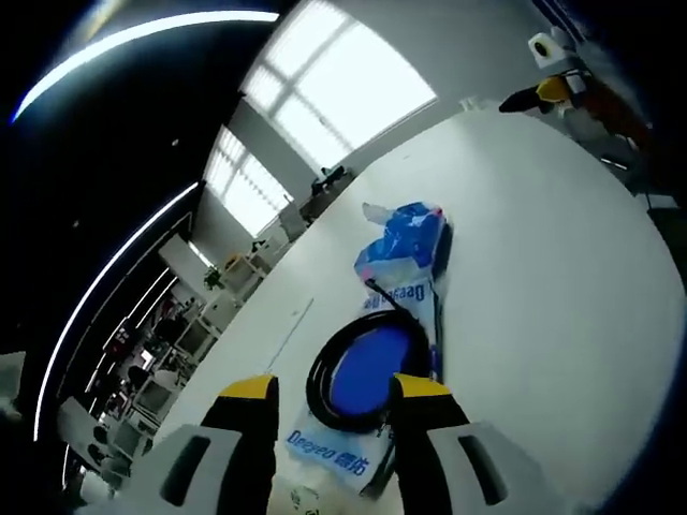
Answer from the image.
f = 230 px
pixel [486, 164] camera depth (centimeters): 40.3
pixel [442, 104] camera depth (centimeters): 151.8
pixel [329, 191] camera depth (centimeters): 247.4
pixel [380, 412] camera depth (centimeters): 16.6
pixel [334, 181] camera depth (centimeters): 247.2
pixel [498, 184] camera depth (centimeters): 32.0
